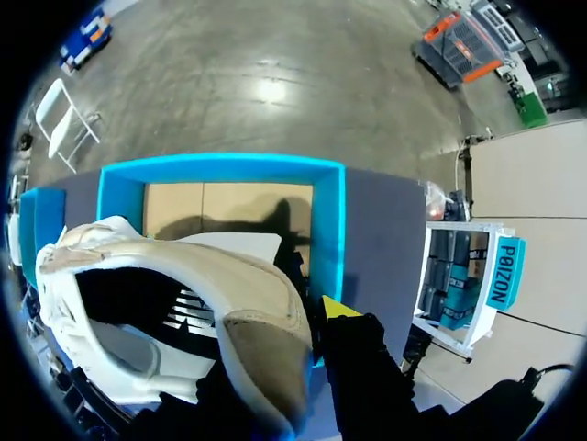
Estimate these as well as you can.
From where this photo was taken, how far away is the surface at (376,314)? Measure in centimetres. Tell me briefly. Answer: The surface at (376,314) appears at a camera distance of 42.1 centimetres.
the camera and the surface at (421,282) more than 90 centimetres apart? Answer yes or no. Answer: yes
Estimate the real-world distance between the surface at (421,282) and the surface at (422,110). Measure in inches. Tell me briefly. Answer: The estimated distance from the surface at (422,110) to the surface at (421,282) is 64.1 inches.
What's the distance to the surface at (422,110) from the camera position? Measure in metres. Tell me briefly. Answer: The surface at (422,110) lies at roughly 1.428 metres from the camera.
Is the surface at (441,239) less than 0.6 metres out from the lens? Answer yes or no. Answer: no
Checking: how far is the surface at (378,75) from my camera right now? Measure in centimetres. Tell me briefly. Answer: The depth of the surface at (378,75) is 130.5 centimetres.
